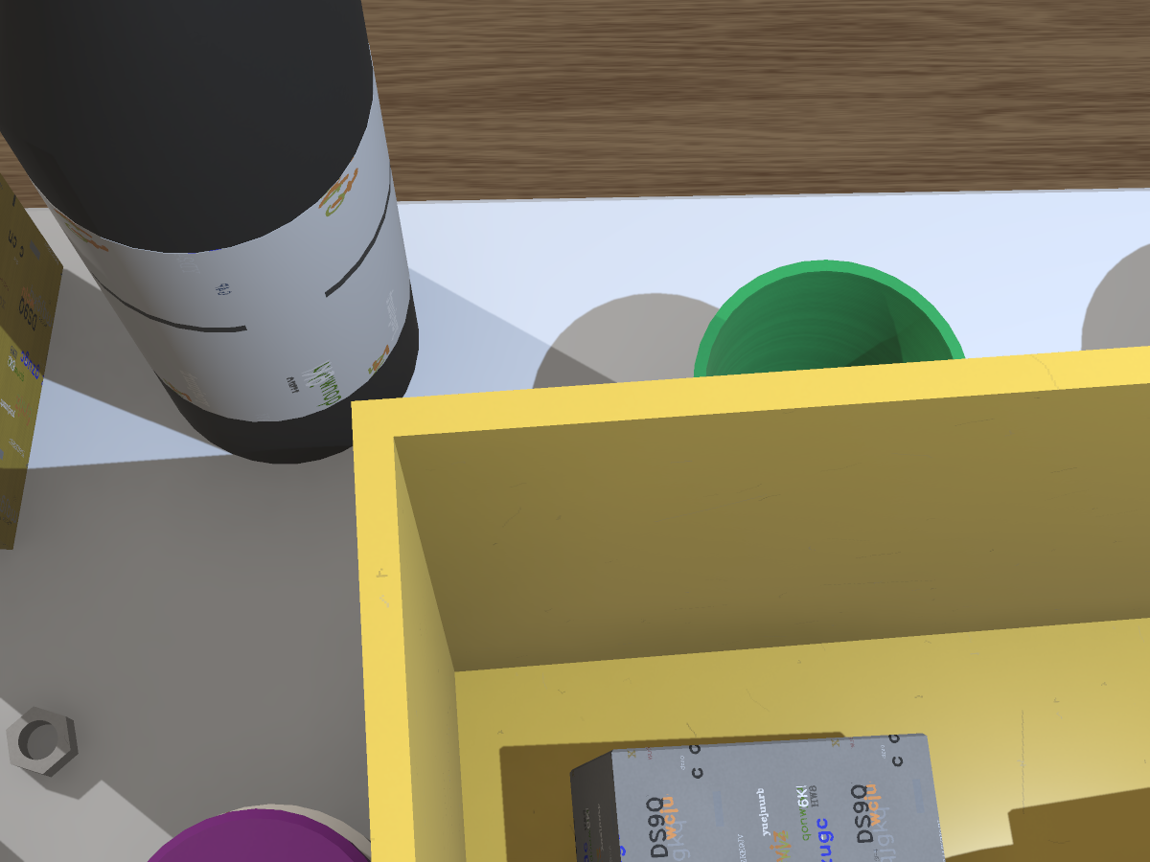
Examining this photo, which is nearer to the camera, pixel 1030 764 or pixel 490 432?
pixel 490 432

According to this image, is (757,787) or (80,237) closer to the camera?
(80,237)

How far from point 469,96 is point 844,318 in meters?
1.146

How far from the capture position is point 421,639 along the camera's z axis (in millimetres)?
288

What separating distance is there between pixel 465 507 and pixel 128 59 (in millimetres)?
96

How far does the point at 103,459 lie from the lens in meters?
0.474

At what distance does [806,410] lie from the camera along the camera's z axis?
0.253 metres

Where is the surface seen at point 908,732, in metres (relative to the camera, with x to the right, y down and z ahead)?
(0.092, 0.083, 0.454)

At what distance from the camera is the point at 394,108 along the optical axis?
4.984 feet

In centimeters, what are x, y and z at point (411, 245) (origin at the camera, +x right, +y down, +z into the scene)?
(-4.9, -5.6, 49.7)

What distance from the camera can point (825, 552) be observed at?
0.350 meters

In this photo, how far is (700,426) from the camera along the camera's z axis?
25.7cm

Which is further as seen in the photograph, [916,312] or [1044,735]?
[1044,735]

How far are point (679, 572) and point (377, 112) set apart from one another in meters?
0.118

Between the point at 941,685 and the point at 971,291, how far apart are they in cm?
12.1

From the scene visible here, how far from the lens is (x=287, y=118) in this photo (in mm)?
301

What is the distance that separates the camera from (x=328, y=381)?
0.422 metres

